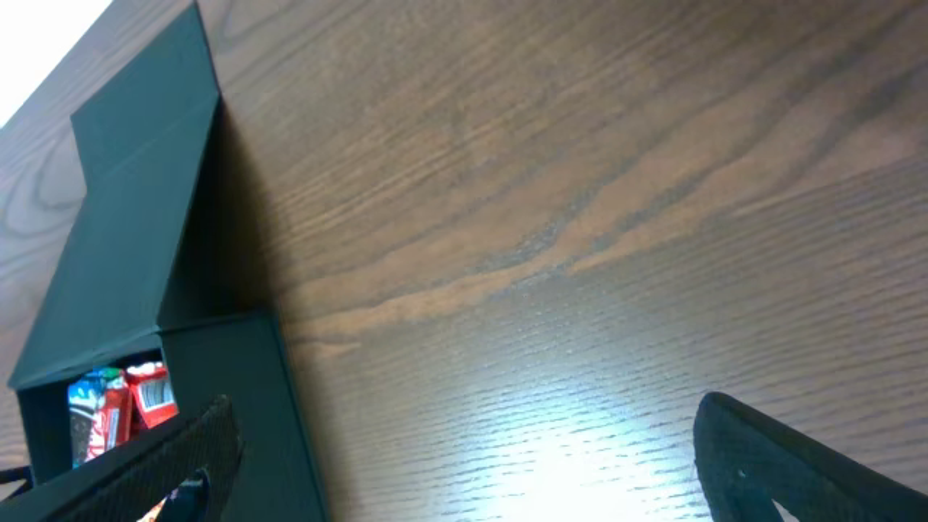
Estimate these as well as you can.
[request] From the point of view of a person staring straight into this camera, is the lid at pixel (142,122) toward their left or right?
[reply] Right.
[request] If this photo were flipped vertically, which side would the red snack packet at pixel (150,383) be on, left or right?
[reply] Left.
